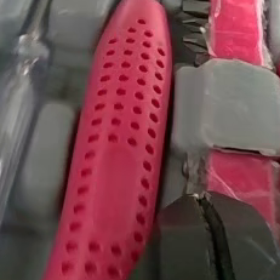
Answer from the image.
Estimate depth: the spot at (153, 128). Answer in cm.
Roughly 11.2 centimeters.

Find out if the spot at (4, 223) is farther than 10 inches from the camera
No.

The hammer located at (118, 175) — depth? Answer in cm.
Roughly 10.3 centimeters.

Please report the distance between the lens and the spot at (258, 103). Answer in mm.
Roughly 120 millimeters.

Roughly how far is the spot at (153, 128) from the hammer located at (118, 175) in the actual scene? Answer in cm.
Roughly 1.6 centimeters.

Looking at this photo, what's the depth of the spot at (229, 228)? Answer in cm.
Roughly 7.4 centimeters.

